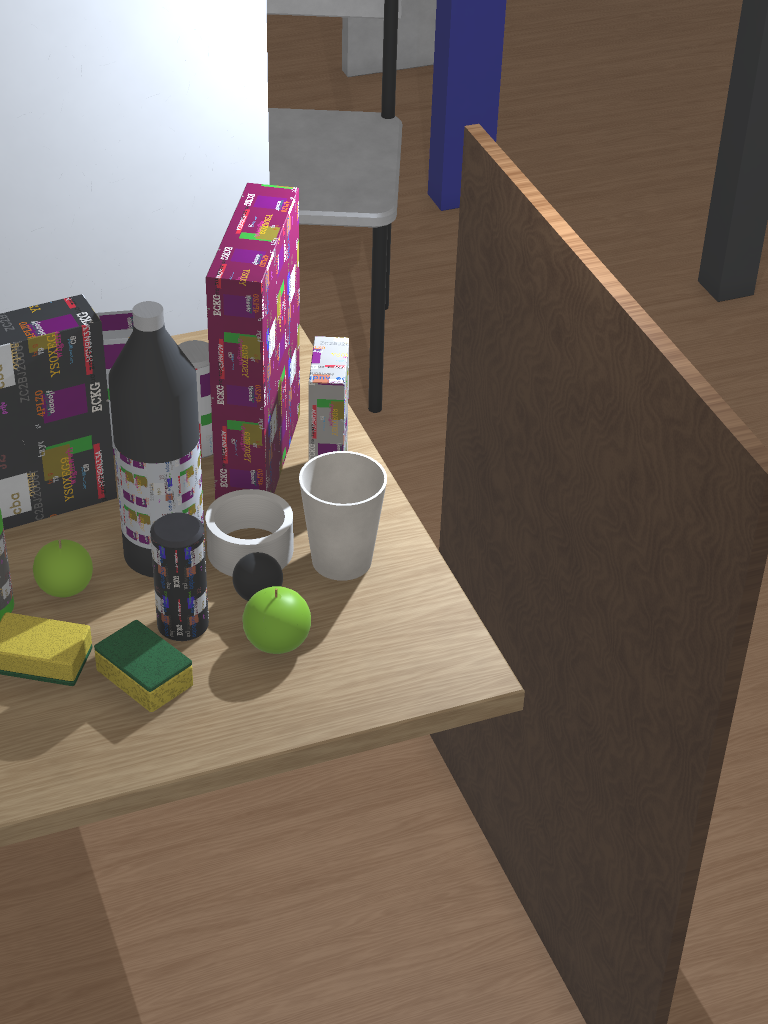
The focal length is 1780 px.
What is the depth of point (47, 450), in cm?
192.0
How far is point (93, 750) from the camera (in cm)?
170.9
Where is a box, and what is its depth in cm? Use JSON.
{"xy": [328, 396], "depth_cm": 190.3}
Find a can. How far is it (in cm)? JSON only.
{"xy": [180, 576], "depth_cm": 176.8}
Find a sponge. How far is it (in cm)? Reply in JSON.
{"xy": [43, 648], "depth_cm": 177.0}
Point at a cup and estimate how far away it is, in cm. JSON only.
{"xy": [342, 525], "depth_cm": 184.5}
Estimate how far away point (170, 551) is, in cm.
174.7
